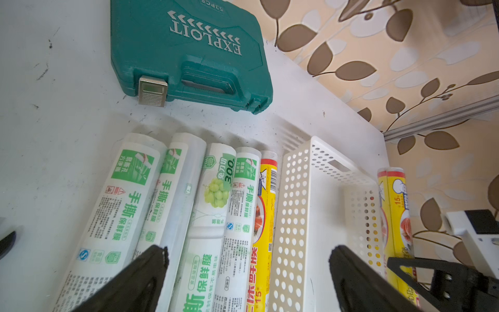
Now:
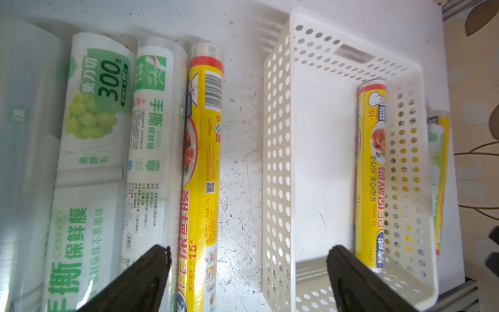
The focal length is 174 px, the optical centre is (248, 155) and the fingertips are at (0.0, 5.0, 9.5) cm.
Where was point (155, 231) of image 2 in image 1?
[244, 276]
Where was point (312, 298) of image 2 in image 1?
out of view
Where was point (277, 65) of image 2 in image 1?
[296, 162]
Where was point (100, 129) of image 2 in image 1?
[223, 201]
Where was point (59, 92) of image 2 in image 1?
[200, 174]
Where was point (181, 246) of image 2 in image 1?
[248, 292]
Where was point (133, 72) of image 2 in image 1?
[235, 165]
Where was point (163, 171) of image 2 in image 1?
[250, 233]
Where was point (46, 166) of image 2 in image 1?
[188, 221]
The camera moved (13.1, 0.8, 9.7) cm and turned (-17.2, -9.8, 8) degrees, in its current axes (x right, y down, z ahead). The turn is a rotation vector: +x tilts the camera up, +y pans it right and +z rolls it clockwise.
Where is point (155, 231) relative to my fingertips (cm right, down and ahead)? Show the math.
Match in image 1: (244, 276)
Lens distortion: small
Corrected for the turn = (244, 276) rotated by (17.2, 9.8, -8) degrees = (284, 209)
Parallax in x = 284 − 155 = 129 px
Pixels from centre = 284 − 248 = 36 px
Depth = (focal length × move right − pixels from centre × move ahead) / parallax = (174 × 13.1 − 36 × 9.7) / 129 = (2279.4 − 349.2) / 129 = 1930.2 / 129 = 15.0 cm
Right of the camera ≈ -8.1 cm
Down from the camera ≈ 6.1 cm
From the fingertips = (right, down, depth) − fingertips = (-8.1, 6.1, 15.0) − (0.0, 5.0, 9.5) = (-8.1, 1.1, 5.5) cm
Would the fingertips close on that exact spot? no
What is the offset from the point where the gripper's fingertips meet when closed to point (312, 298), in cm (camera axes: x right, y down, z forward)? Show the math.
Match in image 1: out of view, so can't triangulate
Depth ≈ 22.6 cm
Right of the camera ≈ 8.3 cm
Down from the camera ≈ 17.5 cm
From the fingertips = (right, down, depth) − fingertips = (8.3, 17.5, 22.6) − (0.0, 5.0, 9.5) = (8.3, 12.5, 13.1) cm
Would the fingertips close on that exact spot? no
